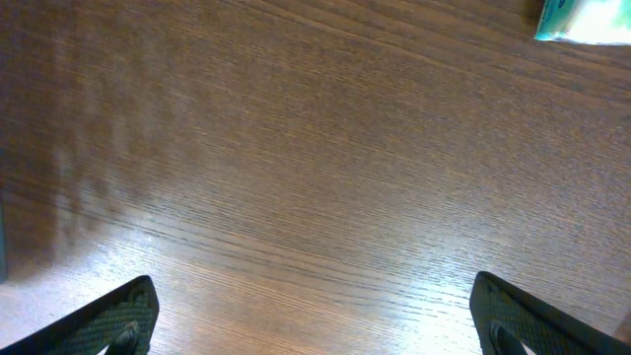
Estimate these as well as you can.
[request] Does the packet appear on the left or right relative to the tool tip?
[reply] right
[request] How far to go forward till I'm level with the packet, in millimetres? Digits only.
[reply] 68
